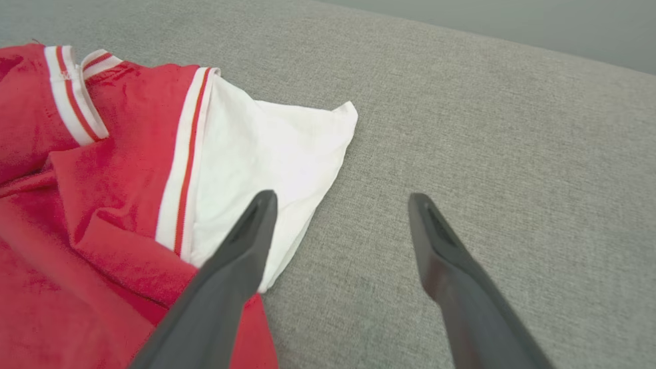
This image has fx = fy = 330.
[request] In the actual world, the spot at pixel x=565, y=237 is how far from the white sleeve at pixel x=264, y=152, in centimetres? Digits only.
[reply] 17.4
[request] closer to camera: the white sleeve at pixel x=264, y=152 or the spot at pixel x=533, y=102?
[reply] white sleeve at pixel x=264, y=152
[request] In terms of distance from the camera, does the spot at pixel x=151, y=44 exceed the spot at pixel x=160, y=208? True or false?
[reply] True
